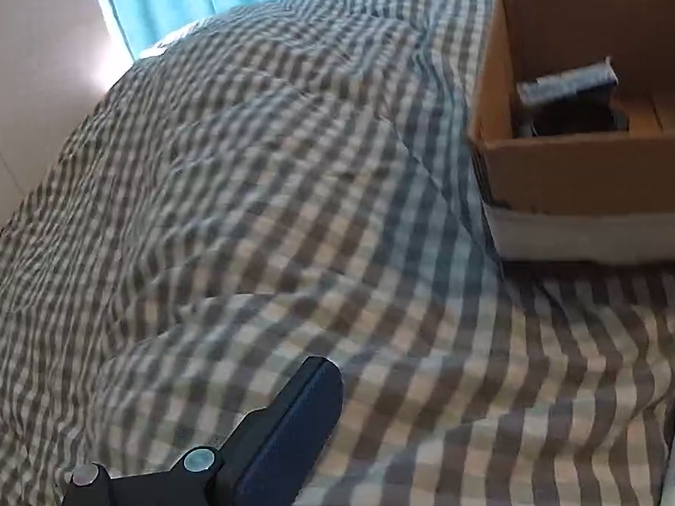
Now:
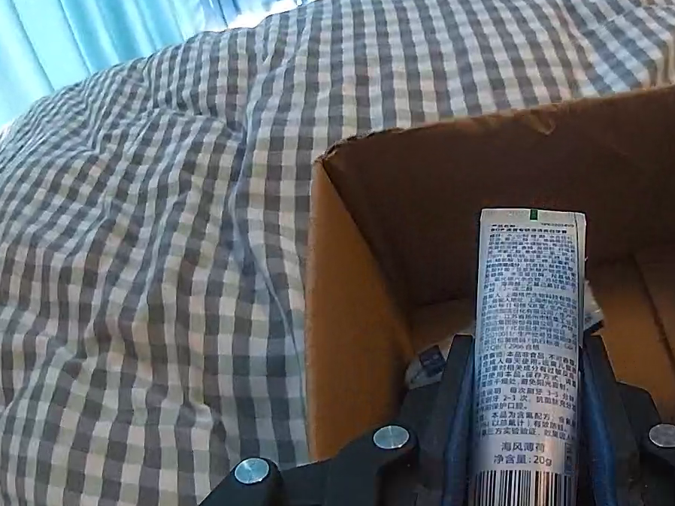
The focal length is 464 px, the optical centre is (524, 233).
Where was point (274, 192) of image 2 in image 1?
[448, 47]
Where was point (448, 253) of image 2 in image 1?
[546, 55]
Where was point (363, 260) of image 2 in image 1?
[508, 38]
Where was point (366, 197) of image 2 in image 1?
[515, 10]
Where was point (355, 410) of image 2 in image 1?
[499, 59]
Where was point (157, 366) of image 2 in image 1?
[361, 102]
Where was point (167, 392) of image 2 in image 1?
[366, 111]
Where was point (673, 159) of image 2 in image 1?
[661, 22]
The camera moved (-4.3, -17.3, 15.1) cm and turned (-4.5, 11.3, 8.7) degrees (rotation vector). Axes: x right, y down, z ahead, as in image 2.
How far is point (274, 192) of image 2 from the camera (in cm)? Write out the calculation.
Match in image 1: (448, 47)
Lens distortion: too large to triangulate
Estimated depth ≈ 23.5 cm
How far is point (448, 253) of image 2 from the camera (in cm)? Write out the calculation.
Match in image 1: (546, 55)
Lens distortion: too large to triangulate
Estimated depth ≈ 18.2 cm
